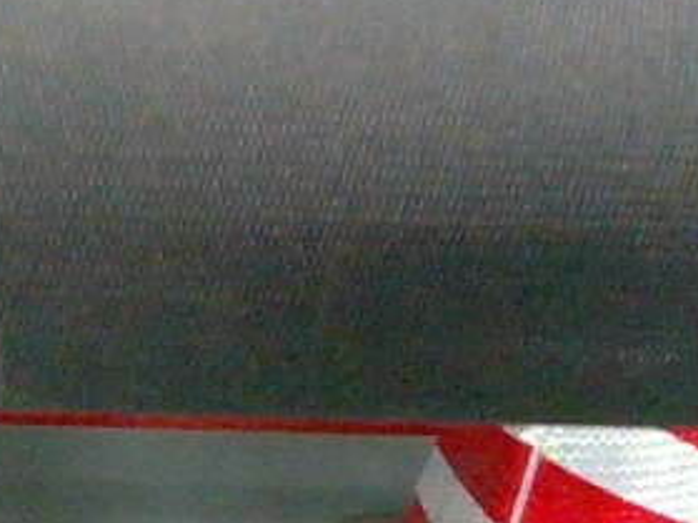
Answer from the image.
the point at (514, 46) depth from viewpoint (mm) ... 183
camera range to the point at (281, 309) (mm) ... 173
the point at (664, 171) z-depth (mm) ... 173
